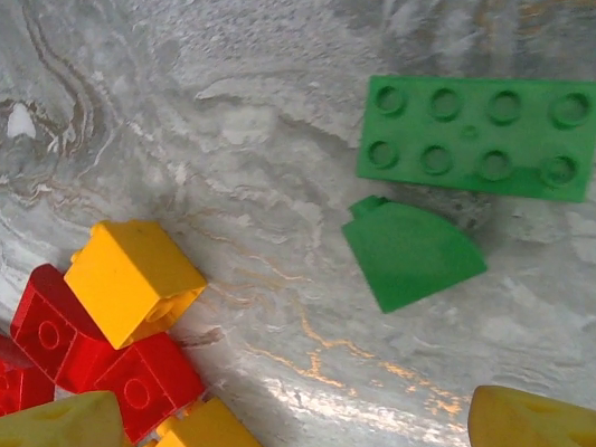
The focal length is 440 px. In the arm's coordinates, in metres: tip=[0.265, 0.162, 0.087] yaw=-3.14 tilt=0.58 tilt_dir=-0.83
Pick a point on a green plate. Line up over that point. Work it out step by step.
Green plate: at (480, 136)
Spot straight below the gripper: (375, 336)
Gap right in the image ~ 0.036 m
Gap up in the image ~ 0.064 m
Image right, in the arm's axes = (cos(yaw), sin(yaw)) = (cos(-3.14), sin(-3.14)) = (-1.000, -0.002)
Image up, in the arm's axes = (-sin(yaw), cos(yaw)) = (0.002, -1.000)
Move = gap right * image right + gap up * image up = 0.036 * (-1.000, -0.002) + 0.064 * (0.002, -1.000) = (-0.036, -0.064) m
Target = tip + move = (0.265, 0.162) + (-0.036, -0.064) = (0.229, 0.098) m
Distance to move = sqrt((-0.036)**2 + (-0.064)**2) = 0.073 m
Already lined up (within 0.02 m)? 0.073 >= 0.02, so no
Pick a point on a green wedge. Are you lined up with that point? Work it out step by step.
Green wedge: at (407, 250)
Spot straight below the gripper: (375, 336)
Gap right in the image ~ 0.017 m
Gap up in the image ~ 0.033 m
Image right, in the arm's axes = (cos(yaw), sin(yaw)) = (cos(-3.14), sin(-3.14)) = (-1.000, -0.002)
Image up, in the arm's axes = (-sin(yaw), cos(yaw)) = (0.002, -1.000)
Move = gap right * image right + gap up * image up = 0.017 * (-1.000, -0.002) + 0.033 * (0.002, -1.000) = (-0.017, -0.033) m
Target = tip + move = (0.265, 0.162) + (-0.017, -0.033) = (0.248, 0.129) m
Distance to move = sqrt((-0.017)**2 + (-0.033)**2) = 0.037 m
Lined up (within 0.02 m)? 0.037 >= 0.02, so no
